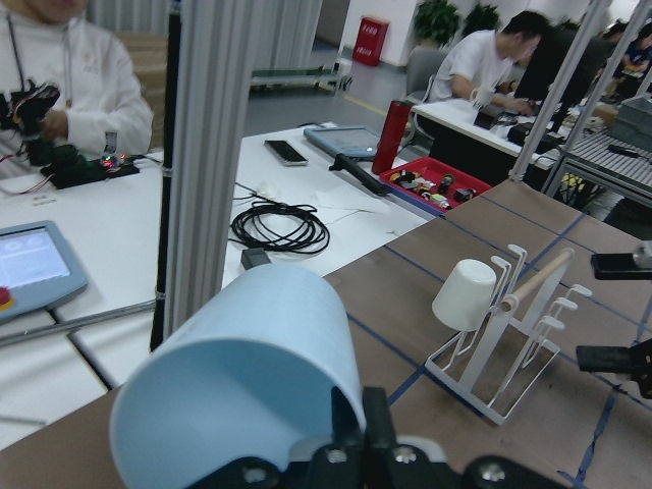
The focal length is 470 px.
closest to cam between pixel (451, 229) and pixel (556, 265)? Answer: pixel (556, 265)
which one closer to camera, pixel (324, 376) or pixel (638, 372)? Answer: pixel (324, 376)
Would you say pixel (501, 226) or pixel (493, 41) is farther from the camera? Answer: pixel (493, 41)
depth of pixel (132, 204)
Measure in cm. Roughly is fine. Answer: 105 centimetres
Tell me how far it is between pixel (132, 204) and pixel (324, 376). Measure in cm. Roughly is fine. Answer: 96 centimetres
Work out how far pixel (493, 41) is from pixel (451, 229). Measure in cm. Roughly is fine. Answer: 182 centimetres
